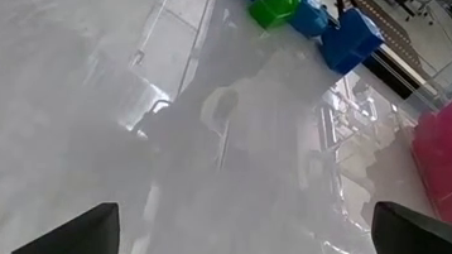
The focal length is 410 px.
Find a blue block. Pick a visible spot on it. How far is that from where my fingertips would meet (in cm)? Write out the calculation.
Where the fingertips would meet: at (245, 226), depth ≈ 10.9 cm
Blue block: at (352, 41), depth ≈ 47.9 cm
Ahead = object depth - fingertip depth = 47.9 - 10.9 = 37.0 cm
Right of the fingertips ≈ 16.3 cm
Down from the fingertips ≈ -15.4 cm
Total distance = √(ahead² + right² + down²) = √(37.0² + 16.3² + (-15.4)²) = 43.3 cm
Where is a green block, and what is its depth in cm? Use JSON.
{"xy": [274, 8], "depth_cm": 44.8}
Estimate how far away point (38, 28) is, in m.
0.243
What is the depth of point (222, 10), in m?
0.419
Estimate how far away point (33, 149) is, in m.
0.196
